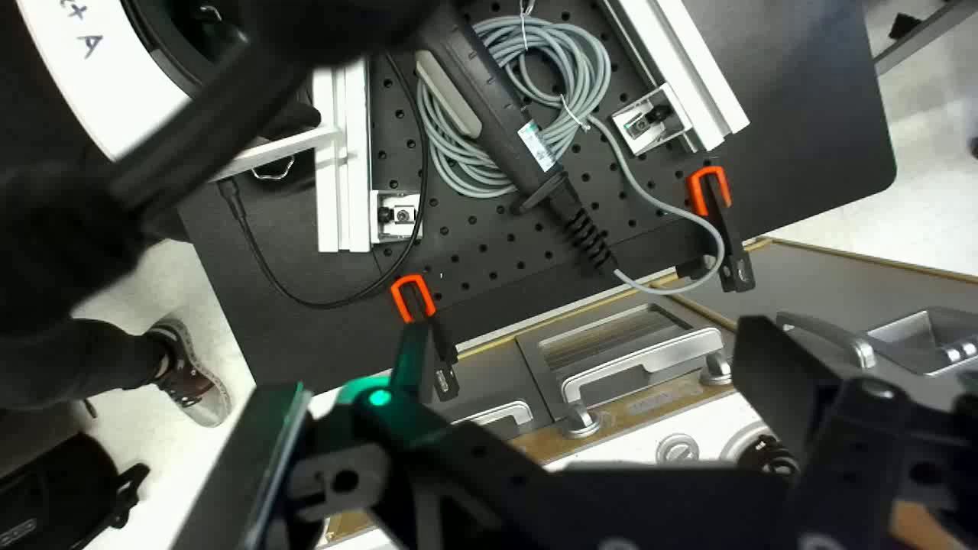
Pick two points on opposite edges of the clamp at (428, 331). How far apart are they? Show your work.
Physical size ≈ 10.9 cm
Edge pixels: (403, 277), (457, 395)
Apparent size = √((457 - 403)² + (395 - 277)²) = 130 px
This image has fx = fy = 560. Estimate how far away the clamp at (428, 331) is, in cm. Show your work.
Distance = focal length × physical size / apparent size = 560 × 10.9 / 130 = 47.0 cm
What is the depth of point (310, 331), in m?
0.500
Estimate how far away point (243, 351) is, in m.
0.500
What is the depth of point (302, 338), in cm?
50.0
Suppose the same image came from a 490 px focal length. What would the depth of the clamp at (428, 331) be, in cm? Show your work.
Distance = focal length × physical size / apparent size = 490 × 10.9 / 130 = 41.1 cm
